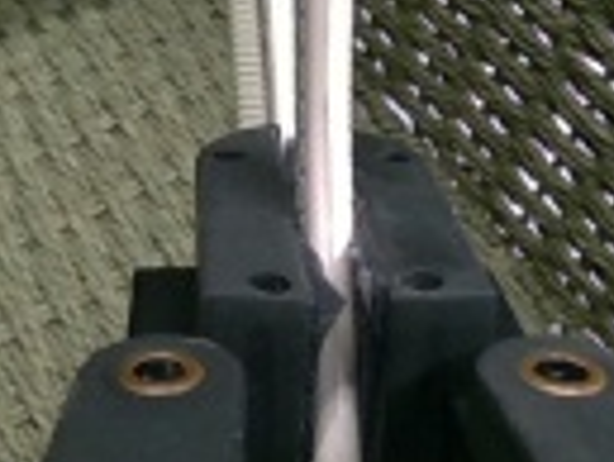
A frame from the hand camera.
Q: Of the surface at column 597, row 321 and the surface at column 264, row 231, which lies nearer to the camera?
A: The surface at column 264, row 231.
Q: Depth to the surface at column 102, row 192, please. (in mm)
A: About 308 mm.
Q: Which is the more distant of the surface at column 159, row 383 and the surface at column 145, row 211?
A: The surface at column 145, row 211.
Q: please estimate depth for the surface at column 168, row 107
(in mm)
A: About 331 mm.
